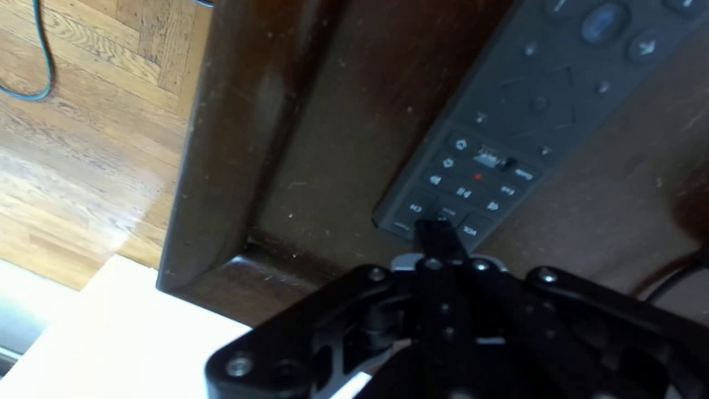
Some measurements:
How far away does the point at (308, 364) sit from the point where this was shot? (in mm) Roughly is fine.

Its depth is about 88 mm.

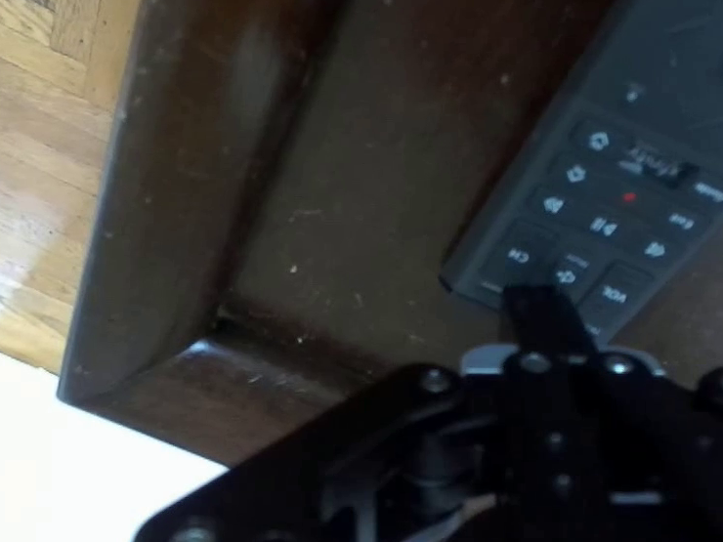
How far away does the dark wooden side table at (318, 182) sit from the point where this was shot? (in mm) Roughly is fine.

Its depth is about 184 mm.

